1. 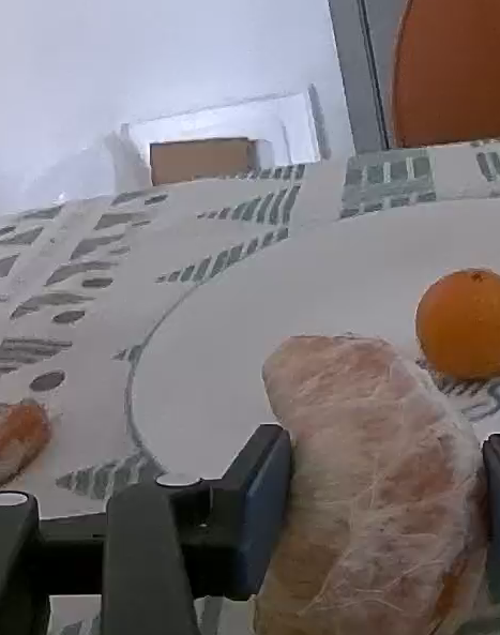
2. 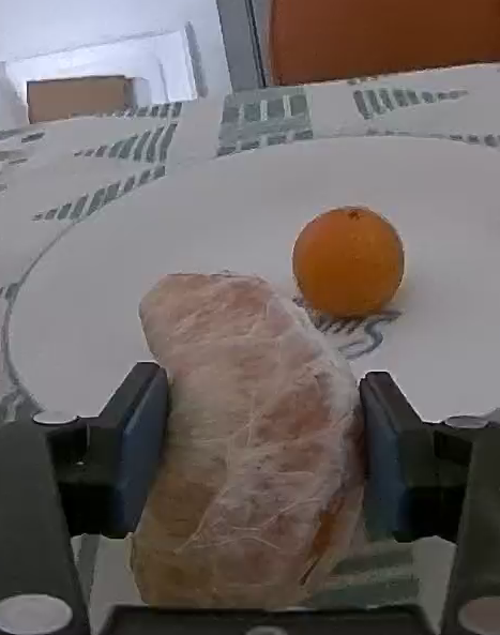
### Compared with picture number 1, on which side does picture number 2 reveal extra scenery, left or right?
Right

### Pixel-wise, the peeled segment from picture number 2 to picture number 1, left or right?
Right

